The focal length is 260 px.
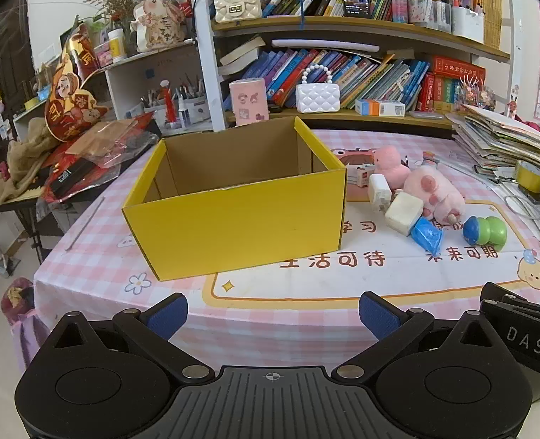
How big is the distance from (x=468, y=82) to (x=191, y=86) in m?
0.968

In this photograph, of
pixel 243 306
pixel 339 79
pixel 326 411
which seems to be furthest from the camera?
pixel 339 79

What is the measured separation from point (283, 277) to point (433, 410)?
0.274 metres

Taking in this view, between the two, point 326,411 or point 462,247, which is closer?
point 326,411

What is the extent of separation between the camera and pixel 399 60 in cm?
63.7

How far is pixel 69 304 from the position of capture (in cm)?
33.9

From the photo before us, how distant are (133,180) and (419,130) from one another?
2.704ft

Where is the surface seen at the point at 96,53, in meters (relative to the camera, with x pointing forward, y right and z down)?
(0.682, -0.653, -0.631)

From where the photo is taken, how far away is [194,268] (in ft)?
1.026

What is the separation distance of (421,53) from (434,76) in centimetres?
9.4

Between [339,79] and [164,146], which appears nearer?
[164,146]

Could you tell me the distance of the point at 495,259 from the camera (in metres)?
0.283

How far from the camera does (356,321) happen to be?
0.828ft

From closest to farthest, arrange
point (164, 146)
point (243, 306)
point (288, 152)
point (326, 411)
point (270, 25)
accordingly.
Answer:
point (326, 411) < point (243, 306) < point (164, 146) < point (288, 152) < point (270, 25)

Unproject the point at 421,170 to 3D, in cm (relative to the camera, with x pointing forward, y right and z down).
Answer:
(34.4, 22.5, -7.6)

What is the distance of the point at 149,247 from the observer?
0.282m

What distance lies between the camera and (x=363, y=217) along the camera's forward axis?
0.387 metres

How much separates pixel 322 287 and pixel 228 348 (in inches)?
5.39

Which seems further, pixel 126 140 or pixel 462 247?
pixel 126 140

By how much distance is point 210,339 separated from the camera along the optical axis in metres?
0.290

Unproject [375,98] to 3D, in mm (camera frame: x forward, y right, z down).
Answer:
(709, 321, -377)

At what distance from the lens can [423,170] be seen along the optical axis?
0.342 m

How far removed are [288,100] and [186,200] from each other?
61.8cm
